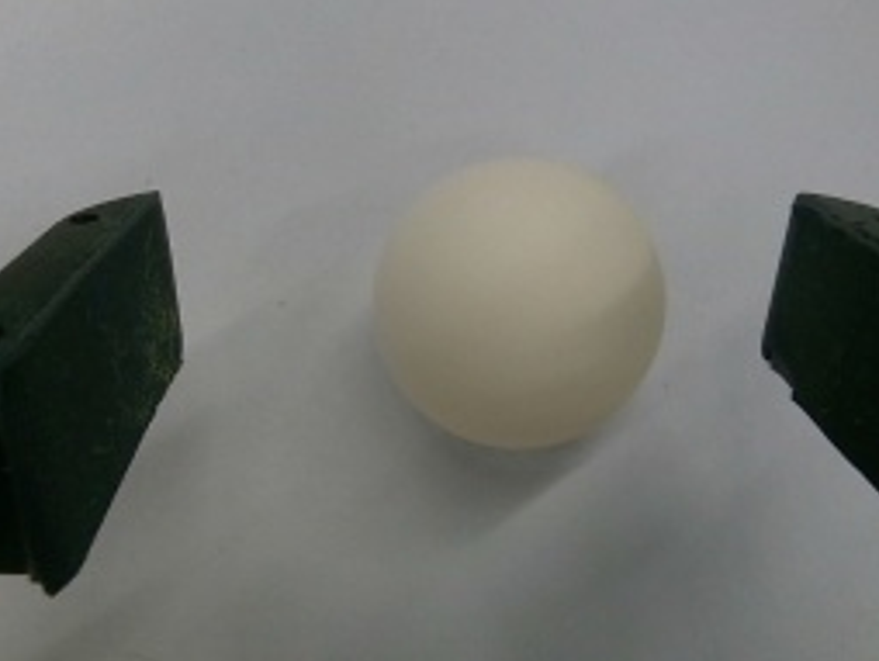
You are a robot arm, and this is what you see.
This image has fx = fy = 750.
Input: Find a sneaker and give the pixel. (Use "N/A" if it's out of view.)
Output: N/A
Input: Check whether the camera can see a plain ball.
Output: yes
